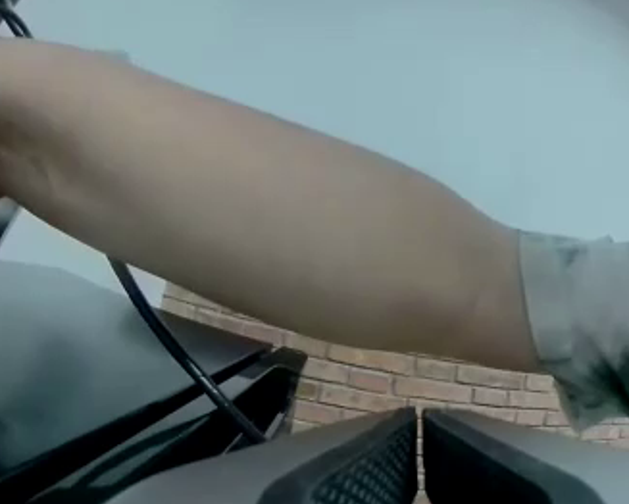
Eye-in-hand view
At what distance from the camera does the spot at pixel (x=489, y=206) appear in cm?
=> 60.1
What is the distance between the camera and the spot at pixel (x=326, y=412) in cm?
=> 72.6
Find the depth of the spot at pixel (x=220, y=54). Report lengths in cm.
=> 71.5
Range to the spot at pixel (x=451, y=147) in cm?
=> 62.7
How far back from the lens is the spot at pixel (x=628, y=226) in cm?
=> 54.8
